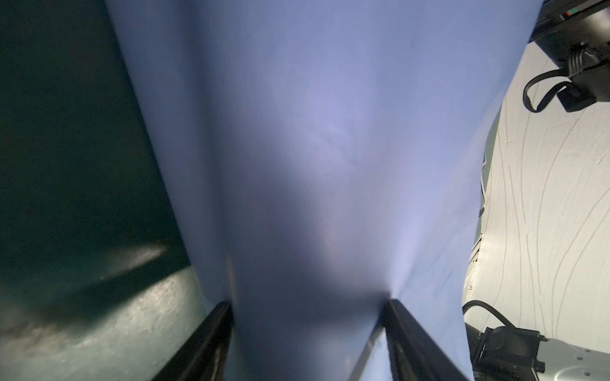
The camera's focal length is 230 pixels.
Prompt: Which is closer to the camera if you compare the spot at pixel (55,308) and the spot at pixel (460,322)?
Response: the spot at pixel (55,308)

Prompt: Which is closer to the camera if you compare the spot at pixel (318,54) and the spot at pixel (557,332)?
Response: the spot at pixel (318,54)

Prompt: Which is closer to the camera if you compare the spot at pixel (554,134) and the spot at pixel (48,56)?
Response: the spot at pixel (48,56)

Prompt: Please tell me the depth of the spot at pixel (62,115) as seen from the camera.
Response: about 3.0 inches

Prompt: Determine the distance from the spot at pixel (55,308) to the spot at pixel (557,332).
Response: about 35.9 inches

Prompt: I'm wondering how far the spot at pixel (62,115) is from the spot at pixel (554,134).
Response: about 26.8 inches

